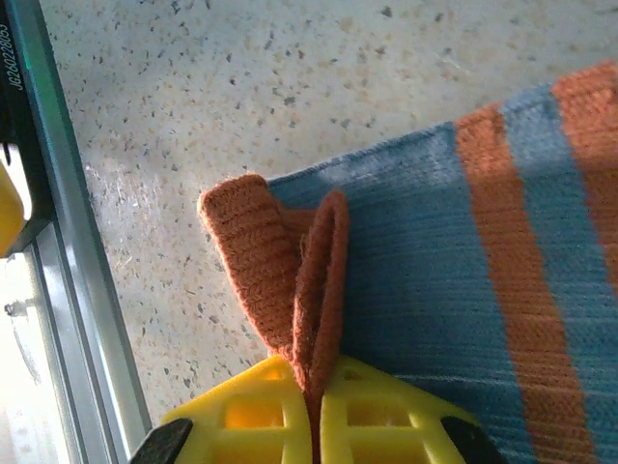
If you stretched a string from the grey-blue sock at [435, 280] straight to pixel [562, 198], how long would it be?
2.9 centimetres
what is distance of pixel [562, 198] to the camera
6.9 centimetres
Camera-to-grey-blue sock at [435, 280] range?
8.3 centimetres
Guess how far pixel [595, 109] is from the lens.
6.6 centimetres
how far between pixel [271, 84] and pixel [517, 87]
6.8 centimetres
